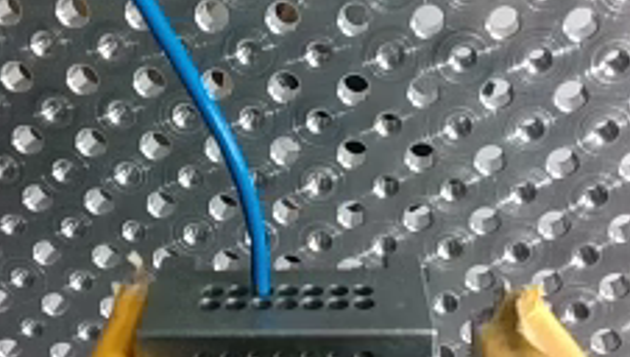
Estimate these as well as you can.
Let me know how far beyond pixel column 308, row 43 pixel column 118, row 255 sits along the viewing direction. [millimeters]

40

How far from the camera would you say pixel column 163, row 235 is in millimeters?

268

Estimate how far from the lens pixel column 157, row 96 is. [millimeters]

248

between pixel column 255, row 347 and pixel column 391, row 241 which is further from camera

pixel column 391, row 241

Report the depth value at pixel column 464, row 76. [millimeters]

234

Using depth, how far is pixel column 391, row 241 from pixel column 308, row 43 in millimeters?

68

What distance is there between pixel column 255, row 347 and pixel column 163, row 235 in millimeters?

154

